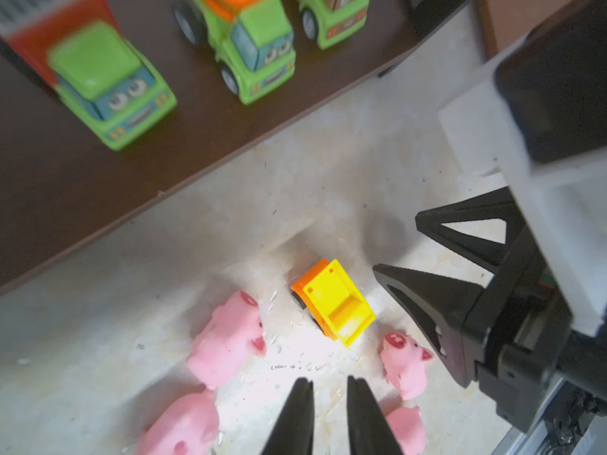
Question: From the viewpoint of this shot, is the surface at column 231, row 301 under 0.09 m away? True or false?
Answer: False

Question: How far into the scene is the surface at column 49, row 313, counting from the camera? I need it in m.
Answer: About 0.126 m

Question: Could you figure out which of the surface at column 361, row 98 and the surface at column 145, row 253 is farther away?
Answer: The surface at column 361, row 98

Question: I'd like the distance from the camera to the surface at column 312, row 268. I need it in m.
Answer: About 0.164 m

